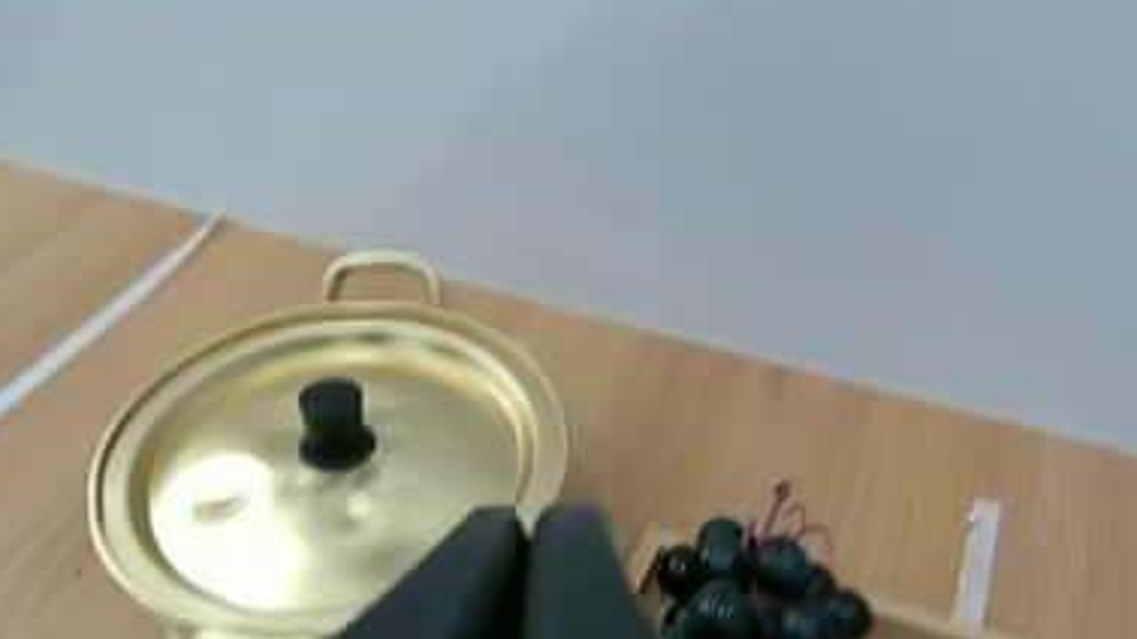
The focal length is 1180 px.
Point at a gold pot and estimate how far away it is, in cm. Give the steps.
Pixel: (315, 444)
Opposite edges: (123, 589), (511, 344)
Size in pixels = sqrt((511 - 123)**2 + (589 - 344)**2) = 459 px
Actual size ~ 18.0 cm
Depth = focal length * actual size / size in pixels = 1180 * 18.0 / 459 = 46.3 cm
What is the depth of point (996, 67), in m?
0.474
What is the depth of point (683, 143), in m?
0.541
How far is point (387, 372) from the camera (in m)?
0.523
